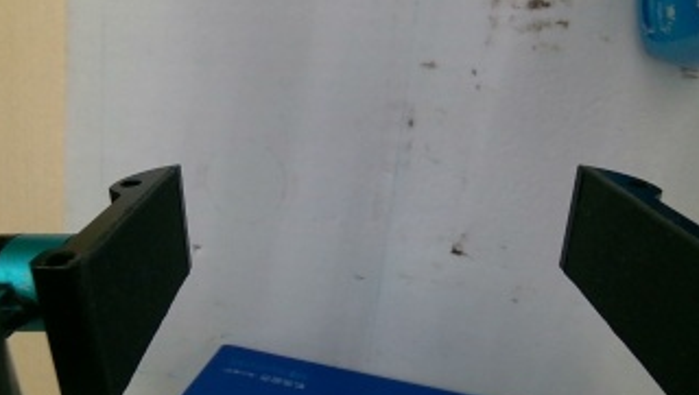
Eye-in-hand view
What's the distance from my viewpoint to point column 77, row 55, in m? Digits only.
0.275
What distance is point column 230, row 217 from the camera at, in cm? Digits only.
28.2
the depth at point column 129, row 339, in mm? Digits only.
80
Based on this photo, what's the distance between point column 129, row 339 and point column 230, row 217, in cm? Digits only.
20.5
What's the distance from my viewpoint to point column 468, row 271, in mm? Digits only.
269
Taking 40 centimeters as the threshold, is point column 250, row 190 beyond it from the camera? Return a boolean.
false
